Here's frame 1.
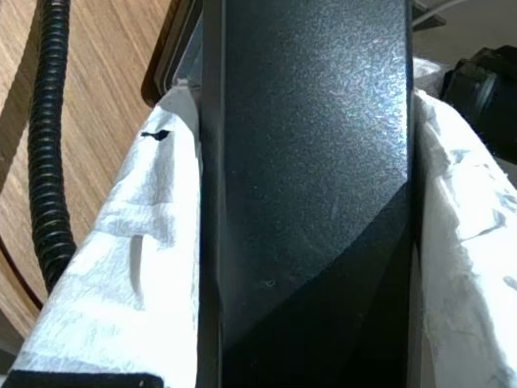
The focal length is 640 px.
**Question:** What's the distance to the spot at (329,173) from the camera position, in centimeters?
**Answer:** 10.0

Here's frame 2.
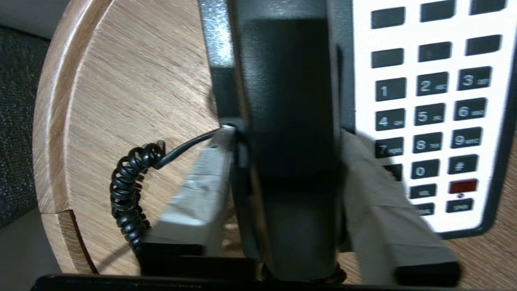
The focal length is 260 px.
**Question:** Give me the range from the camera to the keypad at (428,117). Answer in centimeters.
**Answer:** 13.3

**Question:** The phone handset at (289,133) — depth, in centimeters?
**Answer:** 11.1

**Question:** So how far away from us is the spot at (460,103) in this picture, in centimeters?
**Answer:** 12.9

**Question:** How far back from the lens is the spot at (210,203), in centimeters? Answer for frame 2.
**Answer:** 9.4

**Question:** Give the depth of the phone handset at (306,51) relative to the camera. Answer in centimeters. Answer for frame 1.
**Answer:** 10.1

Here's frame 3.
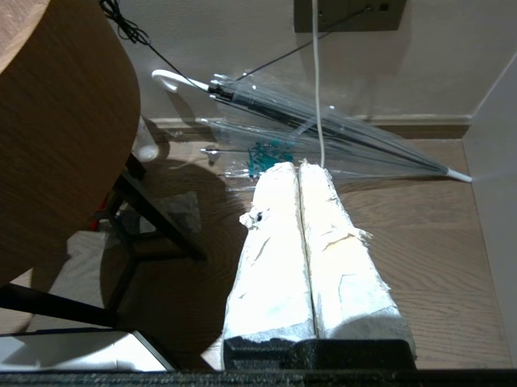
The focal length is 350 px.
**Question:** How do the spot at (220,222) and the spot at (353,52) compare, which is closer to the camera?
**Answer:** spot at (353,52)

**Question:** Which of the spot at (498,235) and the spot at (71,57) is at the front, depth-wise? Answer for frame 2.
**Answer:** spot at (71,57)

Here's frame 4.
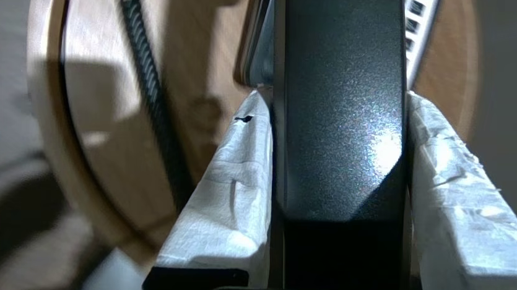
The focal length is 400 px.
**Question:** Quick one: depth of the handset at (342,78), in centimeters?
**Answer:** 9.4

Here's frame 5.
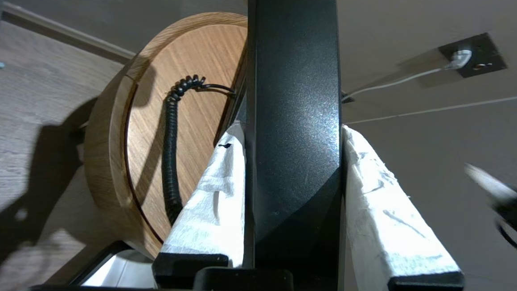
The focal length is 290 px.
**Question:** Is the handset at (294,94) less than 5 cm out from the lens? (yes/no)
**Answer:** no

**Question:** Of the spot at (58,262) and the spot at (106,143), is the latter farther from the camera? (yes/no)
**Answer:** no

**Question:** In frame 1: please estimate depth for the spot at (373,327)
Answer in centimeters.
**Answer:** 9.9

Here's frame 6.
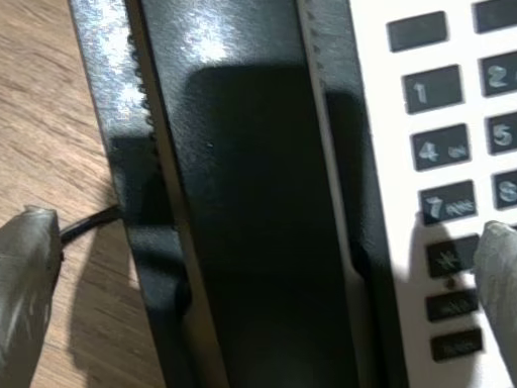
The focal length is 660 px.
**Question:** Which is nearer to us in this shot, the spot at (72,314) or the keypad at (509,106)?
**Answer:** keypad at (509,106)

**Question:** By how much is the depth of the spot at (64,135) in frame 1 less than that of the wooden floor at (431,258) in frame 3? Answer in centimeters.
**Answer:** 31.5

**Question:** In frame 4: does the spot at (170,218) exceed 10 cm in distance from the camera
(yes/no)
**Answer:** yes

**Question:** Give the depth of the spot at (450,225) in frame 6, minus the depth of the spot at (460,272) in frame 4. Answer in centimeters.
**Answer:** 12.7

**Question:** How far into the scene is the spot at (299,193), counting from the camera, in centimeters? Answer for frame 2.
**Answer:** 11.9

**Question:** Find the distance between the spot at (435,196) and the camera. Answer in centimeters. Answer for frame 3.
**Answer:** 73.7

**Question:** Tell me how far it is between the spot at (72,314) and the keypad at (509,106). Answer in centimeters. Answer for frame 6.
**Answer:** 15.2

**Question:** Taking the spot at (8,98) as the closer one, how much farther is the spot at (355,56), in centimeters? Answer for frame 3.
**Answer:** 40.1

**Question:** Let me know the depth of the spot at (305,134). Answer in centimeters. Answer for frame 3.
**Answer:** 71.7

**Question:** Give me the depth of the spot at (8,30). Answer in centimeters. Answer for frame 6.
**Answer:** 22.0

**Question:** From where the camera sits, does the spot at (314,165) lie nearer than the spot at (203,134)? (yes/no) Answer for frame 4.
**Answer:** yes

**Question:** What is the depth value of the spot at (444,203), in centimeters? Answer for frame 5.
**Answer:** 85.8

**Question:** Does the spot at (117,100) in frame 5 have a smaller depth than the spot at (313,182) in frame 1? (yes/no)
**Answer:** no

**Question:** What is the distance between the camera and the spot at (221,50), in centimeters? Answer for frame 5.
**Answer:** 44.3

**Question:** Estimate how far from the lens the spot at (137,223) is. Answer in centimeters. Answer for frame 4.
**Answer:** 31.0

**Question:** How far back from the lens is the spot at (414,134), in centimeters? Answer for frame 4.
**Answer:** 8.9

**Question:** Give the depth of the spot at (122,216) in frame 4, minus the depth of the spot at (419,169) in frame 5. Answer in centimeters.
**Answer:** -64.2

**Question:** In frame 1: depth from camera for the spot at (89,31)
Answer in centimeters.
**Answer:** 38.6

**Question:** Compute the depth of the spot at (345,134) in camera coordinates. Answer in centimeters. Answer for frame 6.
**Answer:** 17.9

